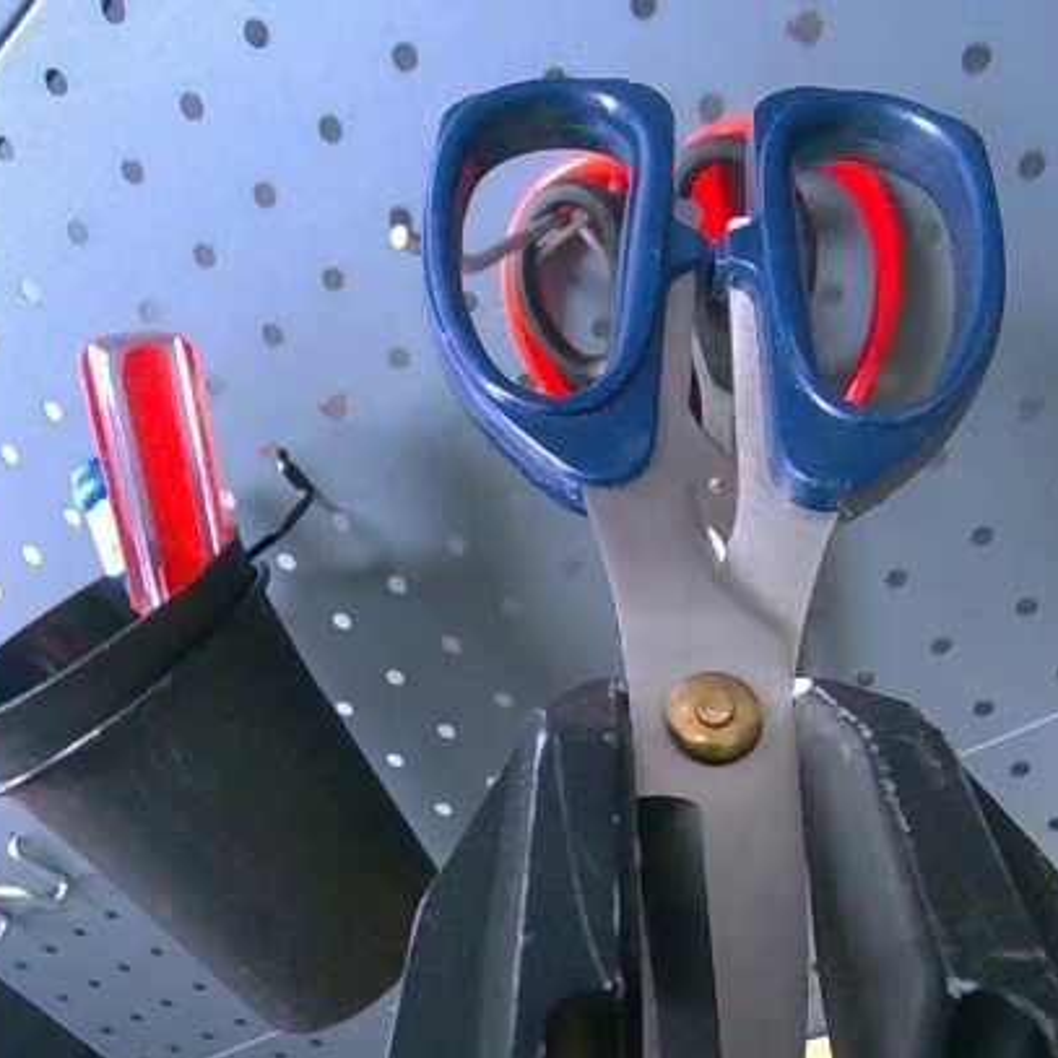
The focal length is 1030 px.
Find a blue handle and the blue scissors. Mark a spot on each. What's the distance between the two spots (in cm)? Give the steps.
Blue handle: at (580, 440), depth ≈ 10.4 cm
Blue scissors: at (713, 583), depth ≈ 10.1 cm
Offset across the image ≈ 2.0 cm
Depth offset = 10.4 - 10.1 = 0.3 cm
Distance = √(offset across the image² + depth offset²) = √(2.0² + 0.3²) = 2.0 cm
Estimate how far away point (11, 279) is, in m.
0.277
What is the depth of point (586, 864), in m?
0.071
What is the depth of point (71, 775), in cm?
22.9
